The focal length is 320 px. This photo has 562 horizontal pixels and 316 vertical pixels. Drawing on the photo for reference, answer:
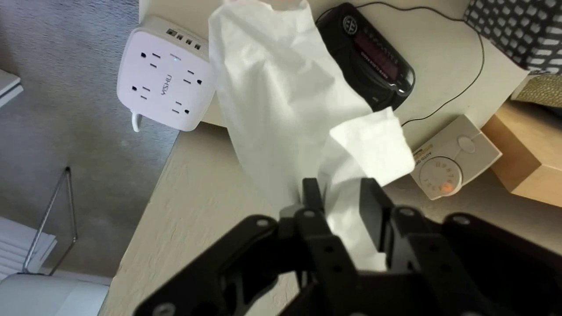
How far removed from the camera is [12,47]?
1.08 m

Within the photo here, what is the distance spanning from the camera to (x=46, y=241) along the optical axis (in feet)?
5.44

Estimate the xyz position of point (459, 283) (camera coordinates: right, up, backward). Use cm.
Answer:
(4.5, -3.2, -8.3)

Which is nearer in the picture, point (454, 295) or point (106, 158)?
point (454, 295)

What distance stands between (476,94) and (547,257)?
0.37 meters

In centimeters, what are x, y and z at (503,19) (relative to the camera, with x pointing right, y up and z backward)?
(19.4, 12.4, -28.3)

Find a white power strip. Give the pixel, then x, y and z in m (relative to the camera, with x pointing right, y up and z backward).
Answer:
(164, 72), at (-0.123, 0.092, -0.337)

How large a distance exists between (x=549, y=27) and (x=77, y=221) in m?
1.91

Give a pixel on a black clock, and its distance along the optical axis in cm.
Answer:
(373, 66), 34.5 cm

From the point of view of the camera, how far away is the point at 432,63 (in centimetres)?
38.3

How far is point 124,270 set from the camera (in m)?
0.32

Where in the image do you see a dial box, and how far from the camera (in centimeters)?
(443,171), 41.4 centimeters

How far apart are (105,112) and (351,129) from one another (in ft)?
4.21

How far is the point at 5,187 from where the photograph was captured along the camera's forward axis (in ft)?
4.89

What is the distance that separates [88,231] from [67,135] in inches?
24.64

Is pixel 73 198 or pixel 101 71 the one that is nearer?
pixel 101 71

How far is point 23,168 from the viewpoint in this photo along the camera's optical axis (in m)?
1.42

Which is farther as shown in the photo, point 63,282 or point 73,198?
point 73,198

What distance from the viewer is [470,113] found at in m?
0.43

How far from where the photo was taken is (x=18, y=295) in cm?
107.6
